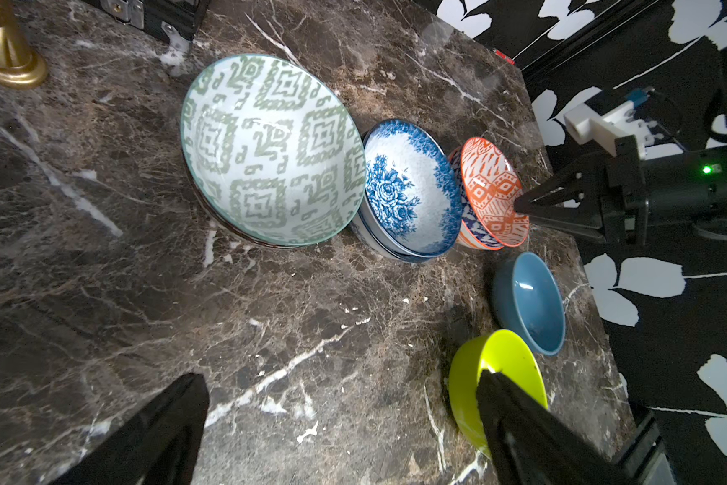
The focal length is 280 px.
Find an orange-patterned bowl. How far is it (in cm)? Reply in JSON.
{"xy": [492, 186], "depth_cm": 33.4}
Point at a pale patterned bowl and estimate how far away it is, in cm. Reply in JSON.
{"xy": [272, 143], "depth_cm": 21.7}
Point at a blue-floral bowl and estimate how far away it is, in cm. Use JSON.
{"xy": [412, 188], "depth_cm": 28.9}
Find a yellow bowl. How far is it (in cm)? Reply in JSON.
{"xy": [501, 353], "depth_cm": 29.9}
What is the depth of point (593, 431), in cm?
41.5
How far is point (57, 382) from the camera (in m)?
0.149
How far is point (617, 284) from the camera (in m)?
0.579
